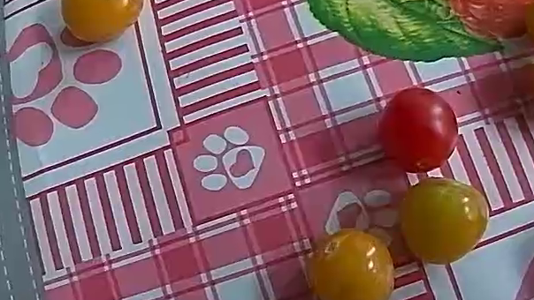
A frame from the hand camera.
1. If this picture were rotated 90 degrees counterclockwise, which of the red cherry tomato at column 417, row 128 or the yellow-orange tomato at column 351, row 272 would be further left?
the red cherry tomato
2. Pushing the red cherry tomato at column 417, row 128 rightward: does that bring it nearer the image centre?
no
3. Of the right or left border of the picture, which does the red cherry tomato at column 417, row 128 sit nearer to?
right
